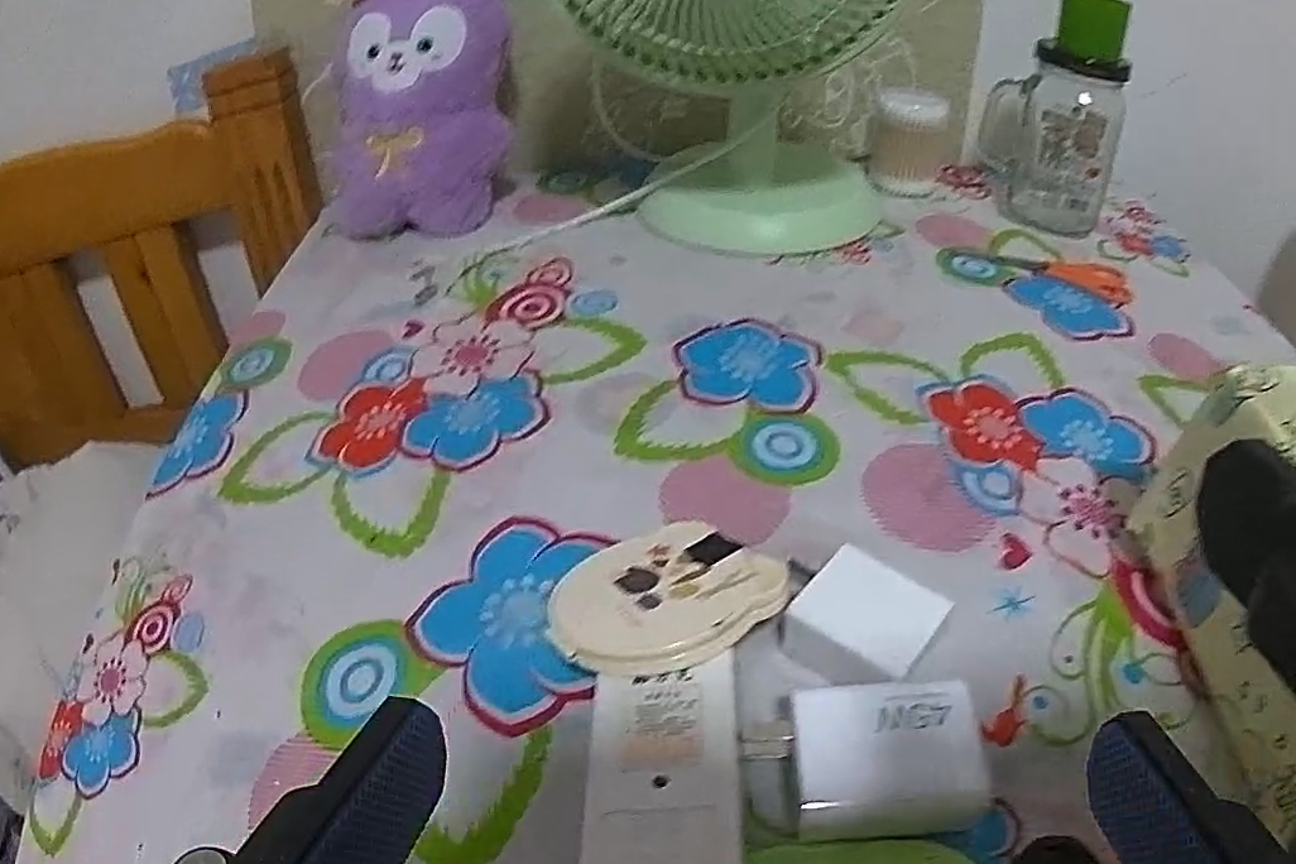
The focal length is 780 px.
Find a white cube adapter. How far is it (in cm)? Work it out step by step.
Pixel: (863, 614)
Edges: (801, 587), (917, 663)
Size in the image = √((917 - 801)² + (663 - 587)²) = 139 px
True size ≈ 4.6 cm
Depth = focal length × true size / size in the image = 780 × 4.6 / 139 = 25.8 cm
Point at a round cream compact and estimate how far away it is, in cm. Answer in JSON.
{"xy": [667, 589], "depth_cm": 25.6}
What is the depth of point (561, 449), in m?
0.337
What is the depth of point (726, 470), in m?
0.330
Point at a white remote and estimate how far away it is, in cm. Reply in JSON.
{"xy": [654, 846], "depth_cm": 18.8}
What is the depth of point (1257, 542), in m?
0.081
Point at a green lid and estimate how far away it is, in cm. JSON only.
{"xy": [1094, 27], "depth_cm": 42.8}
